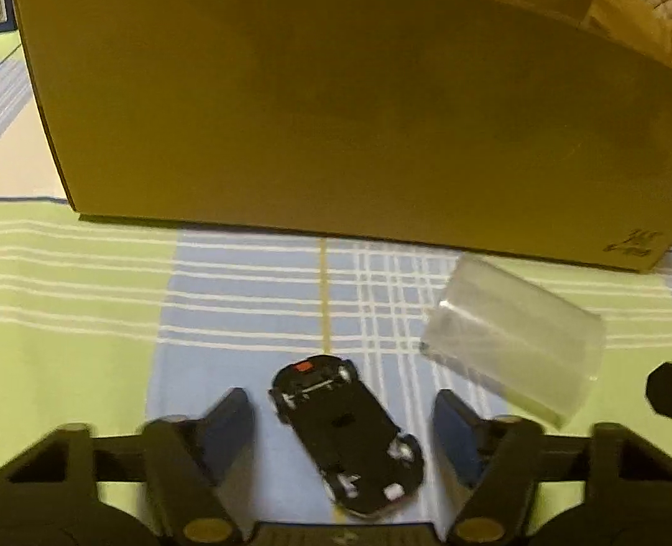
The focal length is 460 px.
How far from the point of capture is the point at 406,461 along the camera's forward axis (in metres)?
0.137

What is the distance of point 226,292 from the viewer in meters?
0.196

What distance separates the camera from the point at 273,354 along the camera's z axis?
18.2cm

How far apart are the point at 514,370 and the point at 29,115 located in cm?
32.5

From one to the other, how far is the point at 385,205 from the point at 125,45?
0.127m

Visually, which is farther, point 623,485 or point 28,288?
point 28,288

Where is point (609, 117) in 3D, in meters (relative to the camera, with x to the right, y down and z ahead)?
(0.109, -0.063, 0.155)

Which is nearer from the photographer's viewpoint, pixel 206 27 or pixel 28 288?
pixel 206 27

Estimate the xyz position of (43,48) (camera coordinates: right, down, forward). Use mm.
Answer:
(-109, -84, 132)

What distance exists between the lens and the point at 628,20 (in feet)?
0.790

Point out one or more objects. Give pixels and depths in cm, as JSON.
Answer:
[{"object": "toy car", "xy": [347, 444], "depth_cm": 14.2}, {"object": "cardboard box", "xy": [368, 96], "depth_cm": 15.6}, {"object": "cup", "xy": [518, 345], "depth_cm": 16.8}, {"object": "cloth", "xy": [45, 326], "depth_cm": 16.9}]

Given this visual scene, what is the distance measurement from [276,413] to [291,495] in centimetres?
3.1

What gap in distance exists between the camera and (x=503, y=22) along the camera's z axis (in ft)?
0.422

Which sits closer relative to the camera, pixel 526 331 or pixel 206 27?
pixel 206 27

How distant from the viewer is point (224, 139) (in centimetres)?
17.2

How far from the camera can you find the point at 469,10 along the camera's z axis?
0.127m

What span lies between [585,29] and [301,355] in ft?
0.537

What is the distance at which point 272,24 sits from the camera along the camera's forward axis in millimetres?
133
